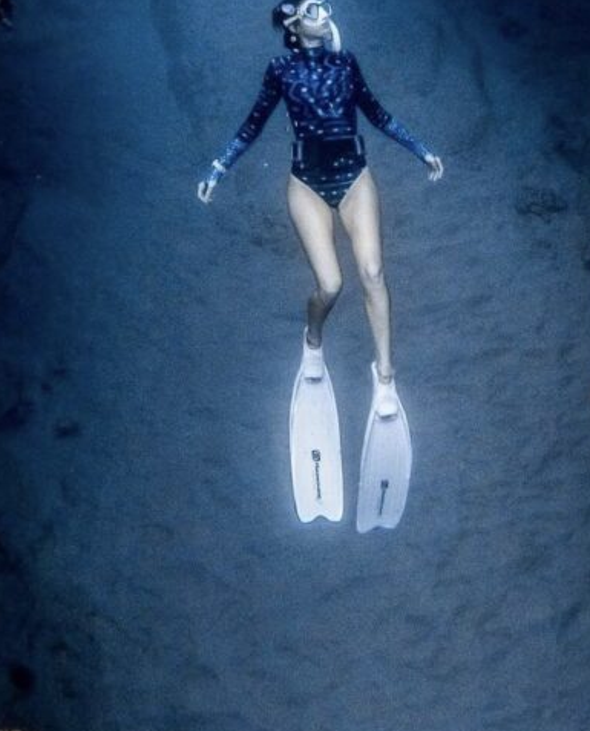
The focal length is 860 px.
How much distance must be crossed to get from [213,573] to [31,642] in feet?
4.99

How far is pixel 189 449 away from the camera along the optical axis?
26.1 ft

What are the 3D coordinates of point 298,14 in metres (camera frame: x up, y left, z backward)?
(2.45, -0.02, -5.79)

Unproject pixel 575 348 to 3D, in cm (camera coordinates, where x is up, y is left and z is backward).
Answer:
(17, -267, -807)

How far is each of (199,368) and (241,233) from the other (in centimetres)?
153

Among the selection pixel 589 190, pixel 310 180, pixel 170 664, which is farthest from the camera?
pixel 589 190

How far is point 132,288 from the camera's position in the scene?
868 centimetres

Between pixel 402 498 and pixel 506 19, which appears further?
pixel 506 19

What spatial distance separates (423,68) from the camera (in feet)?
31.3

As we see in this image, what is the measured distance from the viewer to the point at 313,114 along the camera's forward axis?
5.99 m

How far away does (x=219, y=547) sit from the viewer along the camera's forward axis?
7.62 m

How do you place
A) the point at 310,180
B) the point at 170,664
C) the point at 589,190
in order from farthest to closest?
the point at 589,190 > the point at 170,664 > the point at 310,180

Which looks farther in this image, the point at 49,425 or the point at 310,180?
the point at 49,425

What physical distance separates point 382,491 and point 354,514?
0.82 m

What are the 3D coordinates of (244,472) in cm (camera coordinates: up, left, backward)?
(-91, 43, -783)

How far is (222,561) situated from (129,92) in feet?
17.6

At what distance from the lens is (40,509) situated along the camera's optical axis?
789 centimetres

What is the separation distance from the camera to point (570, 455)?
768 cm

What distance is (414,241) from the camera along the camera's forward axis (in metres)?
8.66

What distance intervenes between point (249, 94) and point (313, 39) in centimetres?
376

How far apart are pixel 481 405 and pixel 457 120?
3.34 metres

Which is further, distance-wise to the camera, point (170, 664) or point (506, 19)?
point (506, 19)

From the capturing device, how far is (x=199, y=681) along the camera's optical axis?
7.28 m
